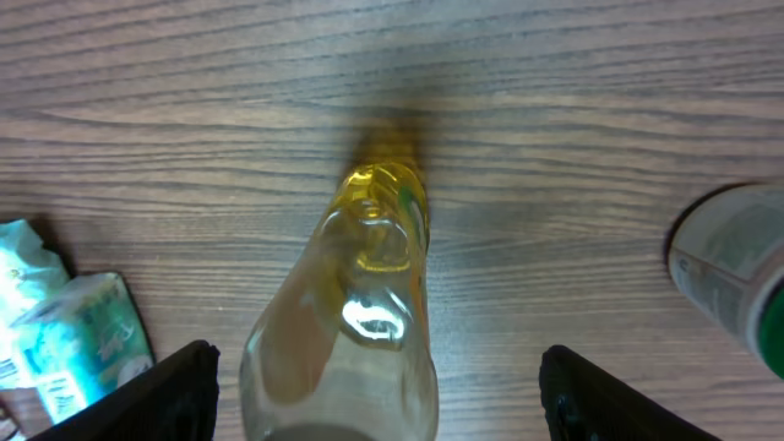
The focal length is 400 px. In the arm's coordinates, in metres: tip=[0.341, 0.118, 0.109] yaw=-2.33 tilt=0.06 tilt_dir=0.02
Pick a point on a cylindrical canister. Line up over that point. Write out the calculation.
Cylindrical canister: at (725, 252)
Spot straight below the gripper: (387, 364)
Error right in the picture ≈ 0.138 m
Error up in the picture ≈ -0.006 m (measured in the arm's xy plane; from this camera angle, the point appears above the landing spot)
Picture right, in the arm's axes = (cos(yaw), sin(yaw)) = (cos(-2.33), sin(-2.33)) = (-0.688, -0.725)
Picture up, in the arm's axes = (-sin(yaw), cos(yaw)) = (0.725, -0.688)
Move = error right · picture right + error up · picture up = 0.138 · (-0.688, -0.725) + (-0.006) · (0.725, -0.688) = (-0.099, -0.096) m
New position = tip + move = (0.341, 0.118) + (-0.099, -0.096) = (0.242, 0.022) m
Length of the move = √((-0.099)² + (-0.096)²) = 0.138 m
Lined up to begin with (within 0.02 m)? 0.138 ≥ 0.02, so no
